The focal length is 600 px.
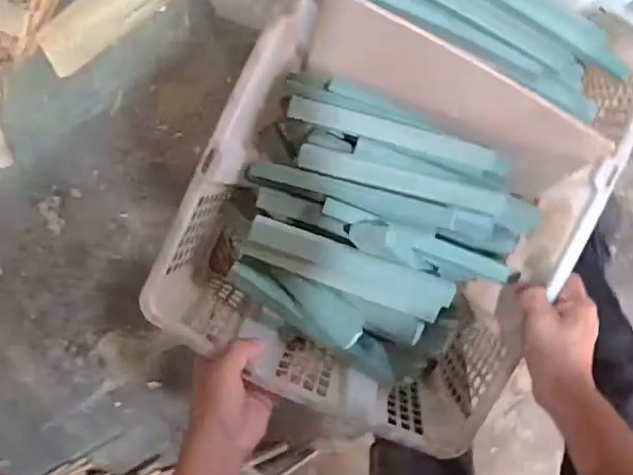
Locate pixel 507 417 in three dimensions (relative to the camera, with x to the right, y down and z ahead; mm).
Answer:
(425, 405, 1264)

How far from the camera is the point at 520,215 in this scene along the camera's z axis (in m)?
0.589

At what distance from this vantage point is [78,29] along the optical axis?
1027 millimetres

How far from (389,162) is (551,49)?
0.651ft

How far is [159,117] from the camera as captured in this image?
3.655 ft

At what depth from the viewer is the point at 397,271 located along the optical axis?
0.573 meters

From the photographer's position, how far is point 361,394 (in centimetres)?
58.5

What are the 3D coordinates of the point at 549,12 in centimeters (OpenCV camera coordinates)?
(22.4, -22.4, 53.2)

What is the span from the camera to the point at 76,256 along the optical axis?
48.47 inches

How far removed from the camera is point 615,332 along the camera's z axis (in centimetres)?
79.5

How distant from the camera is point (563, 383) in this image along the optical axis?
1.549 ft

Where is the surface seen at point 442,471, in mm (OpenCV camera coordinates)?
(148, 281, 673)

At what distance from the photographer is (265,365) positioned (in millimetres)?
550
